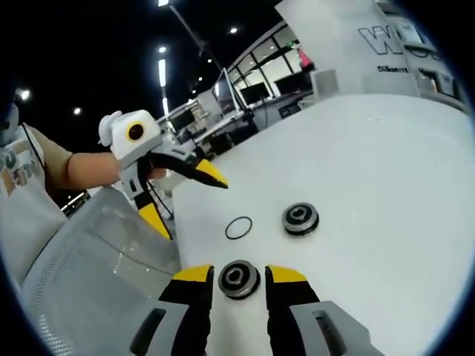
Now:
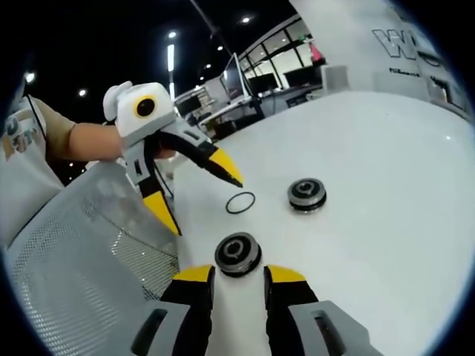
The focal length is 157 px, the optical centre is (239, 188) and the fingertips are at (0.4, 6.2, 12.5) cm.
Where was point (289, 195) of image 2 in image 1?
[283, 220]
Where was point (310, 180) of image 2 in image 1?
[303, 205]
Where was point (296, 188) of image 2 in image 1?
[290, 215]
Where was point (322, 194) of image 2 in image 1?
[315, 218]
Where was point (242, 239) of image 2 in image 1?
[241, 267]
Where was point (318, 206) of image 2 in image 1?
[312, 229]
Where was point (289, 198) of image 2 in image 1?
[284, 224]
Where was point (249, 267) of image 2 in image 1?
[249, 291]
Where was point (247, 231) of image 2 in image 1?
[245, 259]
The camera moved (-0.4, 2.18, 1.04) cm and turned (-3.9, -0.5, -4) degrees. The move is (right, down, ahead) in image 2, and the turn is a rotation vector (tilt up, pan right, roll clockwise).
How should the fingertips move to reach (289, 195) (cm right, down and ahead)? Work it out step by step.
Match in image 1: (283, 220)
Lens distortion: too large to triangulate
Depth ≈ 16.2 cm
Right of the camera = (x − centre x) × depth / focal length = (289 − 239) × 16.2 / 157 = 5.2 cm
Down from the camera = (y − centre y) × depth / focal length = (195 − 188) × 16.2 / 157 = 0.7 cm
Offset = (right, down, depth) − fingertips = (5.2, 0.7, 16.2) − (0.4, 6.2, 12.5) = (4.8, -5.5, 3.7) cm
Between the fingers? no
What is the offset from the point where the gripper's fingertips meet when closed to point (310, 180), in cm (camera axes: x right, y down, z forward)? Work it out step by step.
Match in image 1: (303, 205)
Lens distortion: too large to triangulate
Depth ≈ 16.4 cm
Right of the camera ≈ 8.0 cm
Down from the camera ≈ -0.9 cm
Offset = (right, down, depth) − fingertips = (8.0, -0.9, 16.4) − (0.4, 6.2, 12.5) = (7.6, -7.1, 3.9) cm
Between the fingers? no
